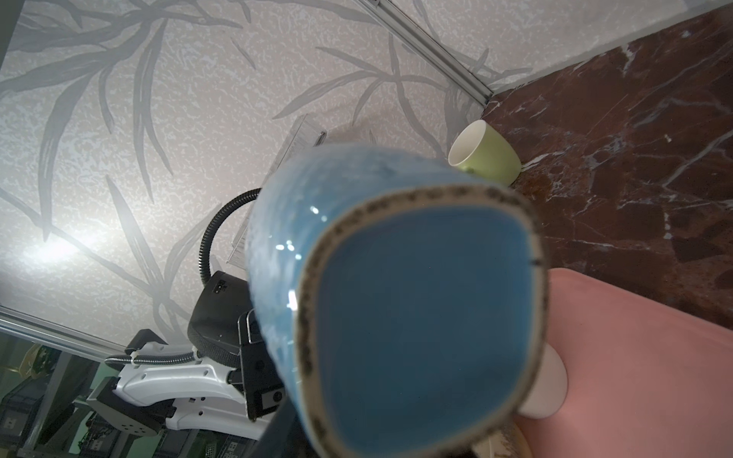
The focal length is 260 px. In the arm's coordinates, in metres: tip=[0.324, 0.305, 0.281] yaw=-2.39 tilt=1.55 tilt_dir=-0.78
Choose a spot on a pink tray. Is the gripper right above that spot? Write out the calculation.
Pink tray: pixel (647, 358)
Spot straight below the gripper: below the picture
Offset right in the picture ≈ 0.044 m
Offset up in the picture ≈ 0.087 m
Picture right, in the arm's axes = (cos(yaw), sin(yaw)) = (cos(-2.39), sin(-2.39)) = (-0.731, -0.683)
Picture up, in the arm's axes = (-sin(yaw), cos(yaw)) = (0.683, -0.731)
Move = offset right × picture right + offset up × picture up = 0.044 × (-0.731, -0.683) + 0.087 × (0.683, -0.731) = (0.027, -0.094) m
Target = tip + move = (0.324, 0.305) + (0.027, -0.094) = (0.351, 0.211) m
Length of the move = √(0.027² + (-0.094)²) = 0.098 m
Lined up (within 0.02 m)? 0.098 ≥ 0.02, so no
